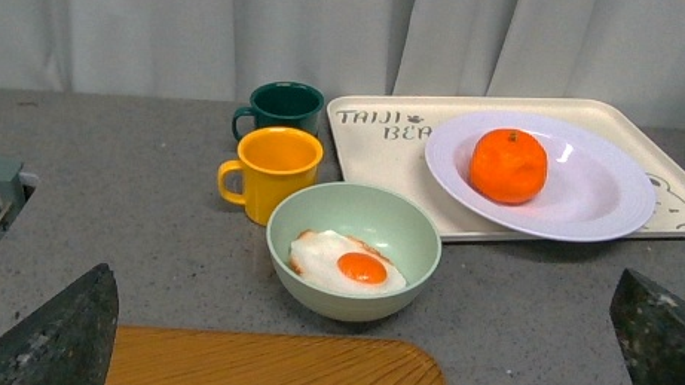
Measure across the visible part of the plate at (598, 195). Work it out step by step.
True size: about 22.5 cm
Opposite edges: (428, 138), (652, 213)
Apparent size = sqrt((652 - 428)^2 + (213 - 138)^2) = 236 px
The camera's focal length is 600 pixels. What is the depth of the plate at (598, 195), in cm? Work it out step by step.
Distance from the camera = focal length * true size / apparent size = 600 * 22.5 / 236 = 57.2 cm
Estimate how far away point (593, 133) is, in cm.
71.8
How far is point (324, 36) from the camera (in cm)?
70.3
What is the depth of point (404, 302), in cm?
43.3
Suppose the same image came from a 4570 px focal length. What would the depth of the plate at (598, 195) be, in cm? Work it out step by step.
Distance from the camera = focal length * true size / apparent size = 4570 * 22.5 / 236 = 435.7 cm
